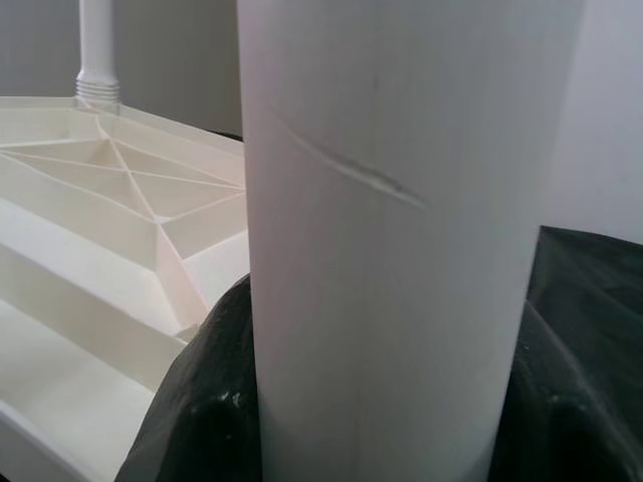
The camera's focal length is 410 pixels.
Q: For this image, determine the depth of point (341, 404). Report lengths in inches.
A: 2.2 inches
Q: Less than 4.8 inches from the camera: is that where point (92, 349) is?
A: no
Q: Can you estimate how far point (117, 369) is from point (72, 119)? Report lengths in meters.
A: 0.447 meters
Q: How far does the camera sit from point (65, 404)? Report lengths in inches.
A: 6.7 inches
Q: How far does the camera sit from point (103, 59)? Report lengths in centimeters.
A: 53.8 centimeters
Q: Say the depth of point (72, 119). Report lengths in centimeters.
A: 52.0 centimeters
